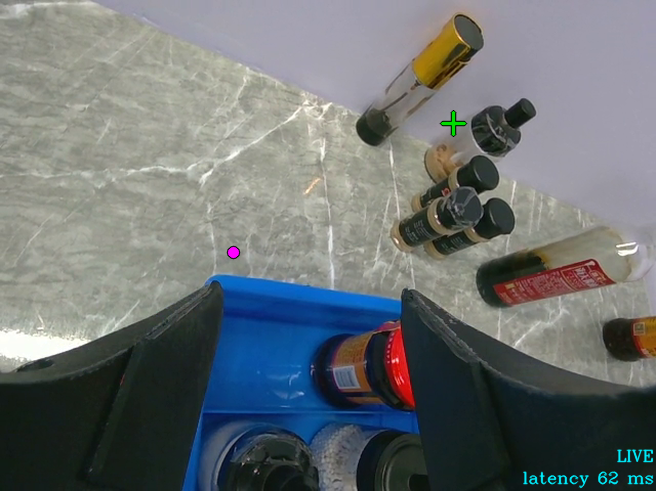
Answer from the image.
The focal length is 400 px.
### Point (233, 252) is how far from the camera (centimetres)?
Approx. 38.1 cm.

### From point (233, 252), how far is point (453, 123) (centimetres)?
Approx. 33.4 cm.

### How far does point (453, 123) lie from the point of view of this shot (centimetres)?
Approx. 52.1 cm.

